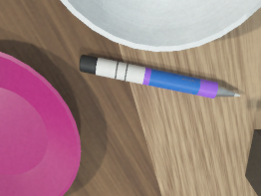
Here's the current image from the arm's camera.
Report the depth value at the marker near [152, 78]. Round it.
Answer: Approx. 22 centimeters.
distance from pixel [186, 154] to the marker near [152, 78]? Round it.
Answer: Approx. 8 centimeters.
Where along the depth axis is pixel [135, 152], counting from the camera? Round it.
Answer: Approx. 25 centimeters.
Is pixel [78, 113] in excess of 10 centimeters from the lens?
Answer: Yes.
